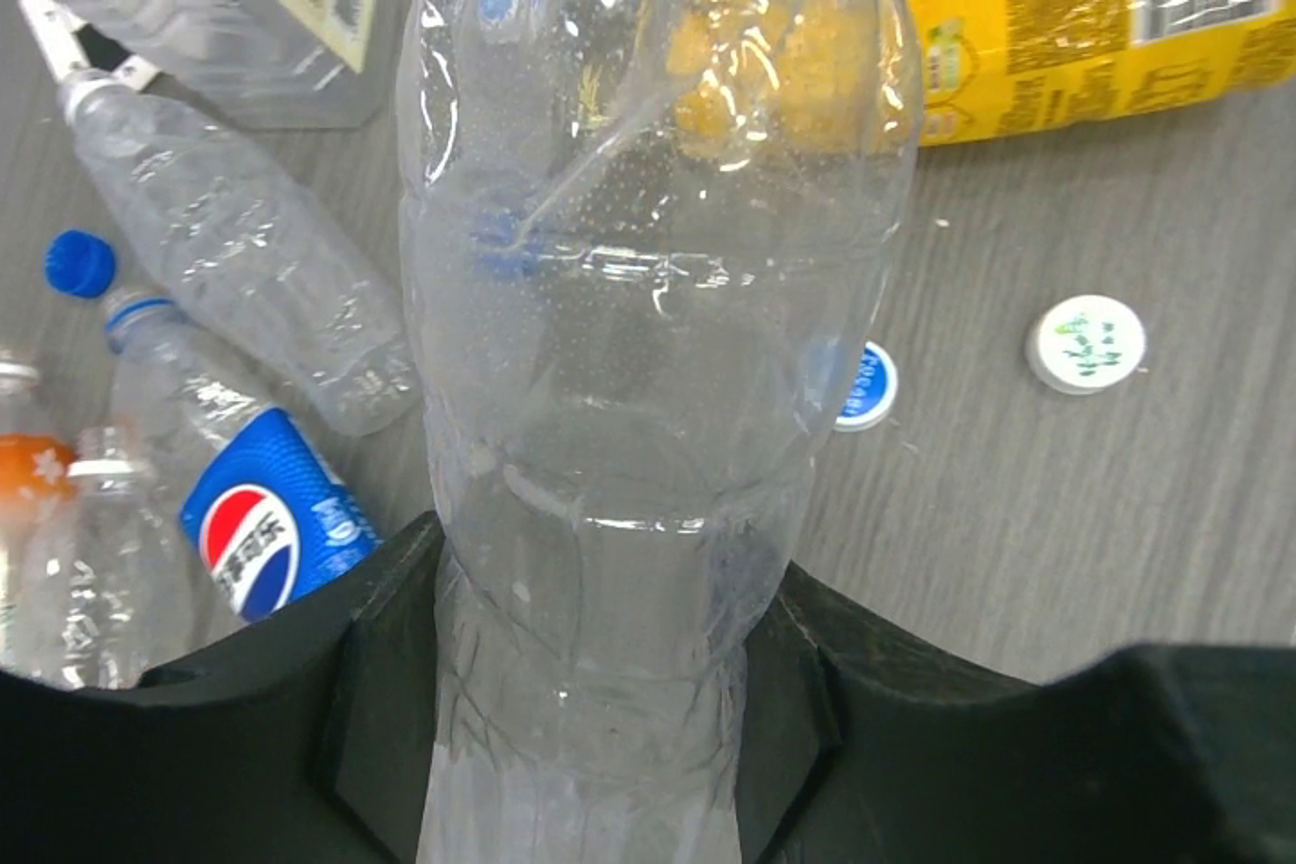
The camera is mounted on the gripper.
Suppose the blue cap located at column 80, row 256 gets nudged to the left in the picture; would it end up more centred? no
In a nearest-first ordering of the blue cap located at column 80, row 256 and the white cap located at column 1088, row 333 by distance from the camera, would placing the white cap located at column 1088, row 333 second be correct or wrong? wrong
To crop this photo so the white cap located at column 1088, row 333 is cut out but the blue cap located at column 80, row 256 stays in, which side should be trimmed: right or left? right
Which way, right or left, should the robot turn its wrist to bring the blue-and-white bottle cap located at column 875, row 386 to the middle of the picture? right
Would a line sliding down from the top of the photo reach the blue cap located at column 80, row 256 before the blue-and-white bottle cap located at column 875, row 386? yes
